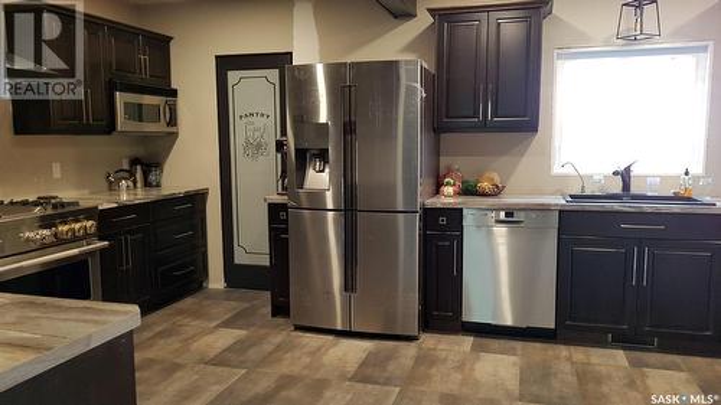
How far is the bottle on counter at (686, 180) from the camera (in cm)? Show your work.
Opposite edges: (686, 167), (685, 196)
Actual size ≈ 20.6 cm
Size in pixels = √((686 − 685)² + (196 − 167)²) = 29 px
Focal length ≈ 540 px
Distance = focal length × actual size / size in pixels = 540 × 20.6 / 29 = 383.6 cm
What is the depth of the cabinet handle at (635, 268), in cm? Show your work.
Opposite edges: (635, 245), (634, 285)
Actual size ≈ 26.1 cm
Size in pixels = √((635 − 634)² + (285 − 245)²) = 40 px
Distance = focal length × actual size / size in pixels = 540 × 26.1 / 40 = 352.4 cm
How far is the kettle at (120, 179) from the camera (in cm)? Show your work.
Opposite edges: (105, 179), (135, 179)
Actual size ≈ 26.4 cm
Size in pixels = 135 − 105 = 30 px
Distance = focal length × actual size / size in pixels = 540 × 26.4 / 30 = 475.2 cm
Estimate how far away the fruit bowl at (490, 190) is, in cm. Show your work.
Opposite edges: (475, 187), (504, 189)
Actual size ≈ 22.3 cm
Size in pixels = √((504 − 475)² + (189 − 187)²) = 29 px
Distance = focal length × actual size / size in pixels = 540 × 22.3 / 29 = 415.2 cm
